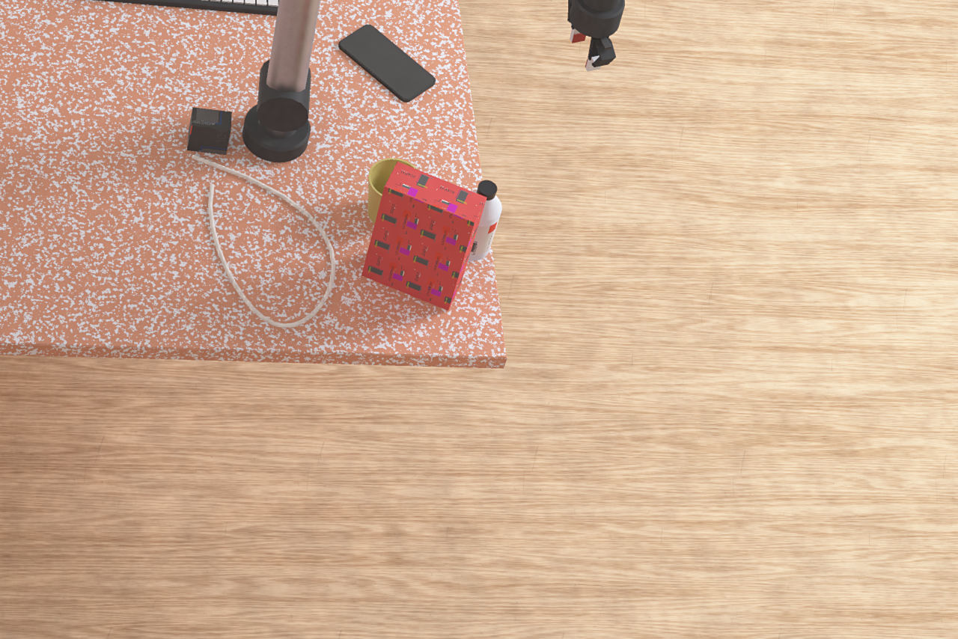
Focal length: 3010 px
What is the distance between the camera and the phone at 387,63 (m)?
4.9 m
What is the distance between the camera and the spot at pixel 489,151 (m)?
5.6 m
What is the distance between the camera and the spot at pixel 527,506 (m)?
5.2 m
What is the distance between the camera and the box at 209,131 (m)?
4.7 m
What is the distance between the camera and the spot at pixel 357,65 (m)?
4.9 m
